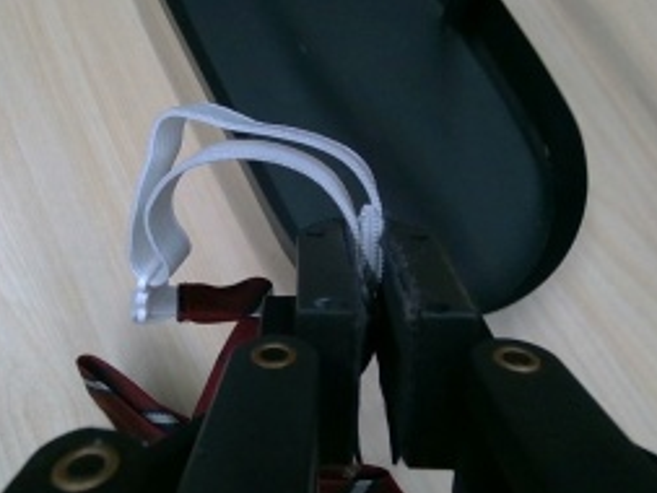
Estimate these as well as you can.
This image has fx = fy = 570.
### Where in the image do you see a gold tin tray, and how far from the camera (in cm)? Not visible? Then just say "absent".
absent

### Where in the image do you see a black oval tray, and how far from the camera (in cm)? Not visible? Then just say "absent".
x=354, y=29, 30.5 centimetres

